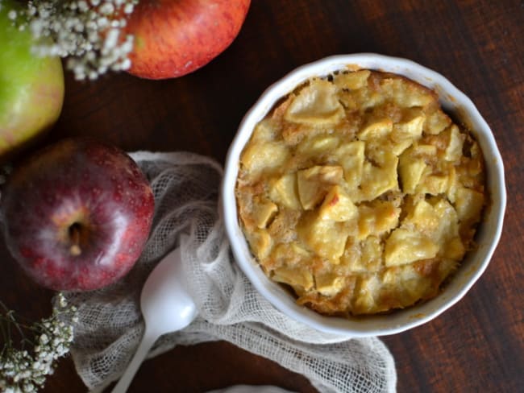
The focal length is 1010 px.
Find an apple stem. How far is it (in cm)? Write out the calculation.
Location: (75, 239)
Edge pixels: (74, 223), (75, 256)
Size in pixels = √((75 − 74)² + (256 − 223)²) = 33 px
Physical size ≈ 1.5 cm
Distance from the camera = focal length × physical size ÷ size in pixels = 1010 × 1.5 ÷ 33 = 45.9 cm
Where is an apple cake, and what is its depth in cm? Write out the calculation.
Location: (361, 192)
Edge pixels: (238, 207), (484, 178)
Size in pixels = √((484 − 238)² + (207 − 178)²) = 248 px
Physical size ≈ 11.6 cm
Distance from the camera = focal length × physical size ÷ size in pixels = 1010 × 11.6 ÷ 248 = 47.2 cm
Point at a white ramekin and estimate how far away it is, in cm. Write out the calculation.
Location: (483, 234)
Edge pixels: (338, 333), (405, 60)
Size in pixels = √((405 − 338)² + (333 − 60)²) = 281 px
Physical size ≈ 13.0 cm
Distance from the camera = focal length × physical size ÷ size in pixels = 1010 × 13.0 ÷ 281 = 46.7 cm
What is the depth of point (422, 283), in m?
0.472
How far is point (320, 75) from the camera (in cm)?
47.2
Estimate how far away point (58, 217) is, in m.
0.461
